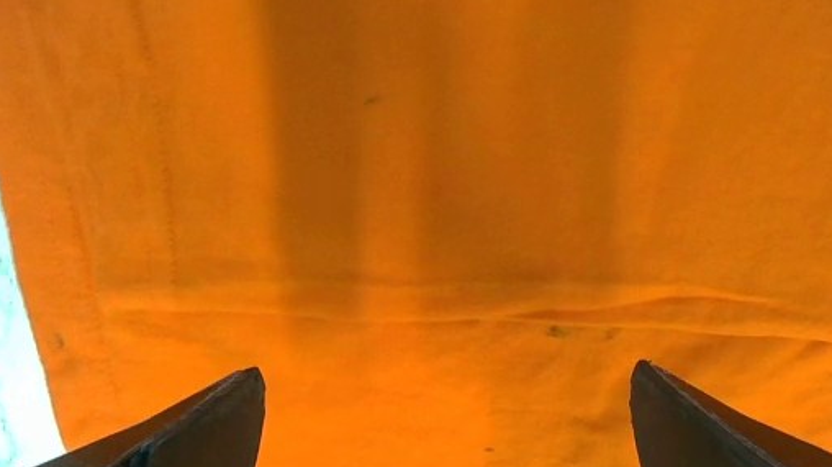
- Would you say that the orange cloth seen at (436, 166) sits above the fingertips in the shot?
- yes
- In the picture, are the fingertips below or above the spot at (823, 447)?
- above
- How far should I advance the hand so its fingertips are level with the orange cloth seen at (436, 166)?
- 46 millimeters
